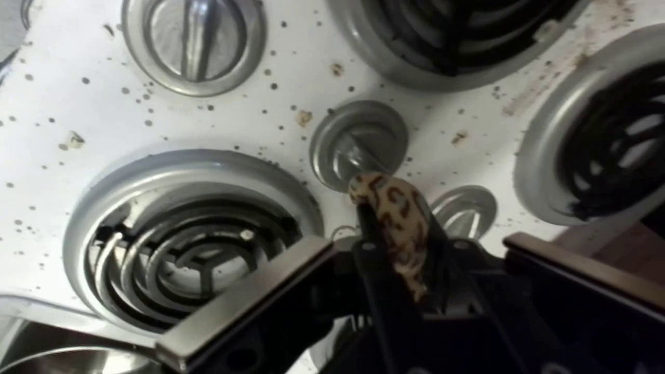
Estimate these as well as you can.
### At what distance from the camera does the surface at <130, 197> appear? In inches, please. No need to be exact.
By my estimate, the surface at <130, 197> is 7 in from the camera.

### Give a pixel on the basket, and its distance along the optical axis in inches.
I can't find the basket in this picture.

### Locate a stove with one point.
<249, 116>

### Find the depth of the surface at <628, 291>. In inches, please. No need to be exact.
Along the camera's viewing axis, the surface at <628, 291> is 4 in out.

